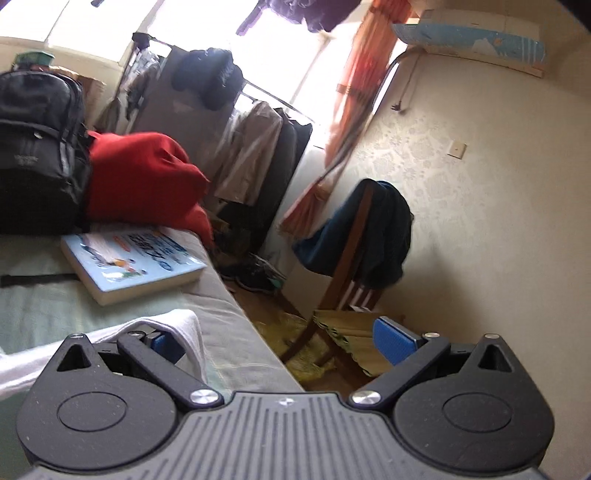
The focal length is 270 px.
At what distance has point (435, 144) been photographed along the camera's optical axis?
114.7 centimetres

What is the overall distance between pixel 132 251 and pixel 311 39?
272.1 cm

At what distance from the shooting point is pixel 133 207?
22.43 inches

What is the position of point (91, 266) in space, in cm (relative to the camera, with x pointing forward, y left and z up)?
(36.1, 31.4, -2.0)

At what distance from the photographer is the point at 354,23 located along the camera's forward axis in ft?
5.445

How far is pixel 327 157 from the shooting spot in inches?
65.21

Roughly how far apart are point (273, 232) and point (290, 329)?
0.772 meters

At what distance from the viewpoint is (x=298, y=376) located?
1.144m

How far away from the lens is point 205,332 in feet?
1.373

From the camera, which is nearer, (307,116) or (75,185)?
(75,185)

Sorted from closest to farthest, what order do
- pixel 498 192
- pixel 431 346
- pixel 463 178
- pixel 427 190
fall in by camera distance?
pixel 431 346
pixel 498 192
pixel 463 178
pixel 427 190

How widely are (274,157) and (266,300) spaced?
2.899 feet

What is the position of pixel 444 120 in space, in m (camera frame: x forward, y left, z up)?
(1.110, -0.803, 0.677)

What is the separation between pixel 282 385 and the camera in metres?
0.395

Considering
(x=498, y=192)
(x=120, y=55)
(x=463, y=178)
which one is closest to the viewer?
(x=498, y=192)

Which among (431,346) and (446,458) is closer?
(446,458)

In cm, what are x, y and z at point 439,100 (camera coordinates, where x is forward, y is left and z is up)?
(113.4, -81.3, 81.9)

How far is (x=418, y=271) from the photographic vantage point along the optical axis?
1140 mm

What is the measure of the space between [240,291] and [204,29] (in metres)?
2.111

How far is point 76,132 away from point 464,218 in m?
1.335

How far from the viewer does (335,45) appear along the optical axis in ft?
6.831

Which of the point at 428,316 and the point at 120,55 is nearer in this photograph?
the point at 428,316

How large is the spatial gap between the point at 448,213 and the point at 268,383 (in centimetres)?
108.3
